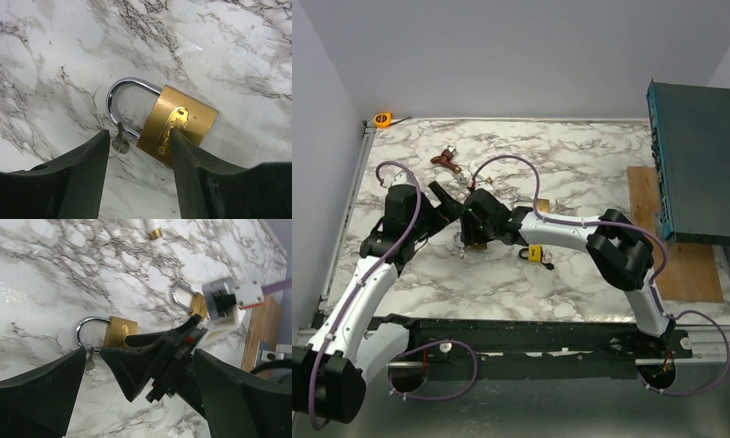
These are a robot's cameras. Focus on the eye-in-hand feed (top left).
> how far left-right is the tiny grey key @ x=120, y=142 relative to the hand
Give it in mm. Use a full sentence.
The horizontal offset in the image from the tool tip to the tiny grey key @ x=120, y=142 is 23 mm to the left.
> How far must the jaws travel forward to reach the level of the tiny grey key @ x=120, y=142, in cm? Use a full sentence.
The forward offset of the tiny grey key @ x=120, y=142 from the gripper's fingertips along the gripper's pointing direction is 1.7 cm.
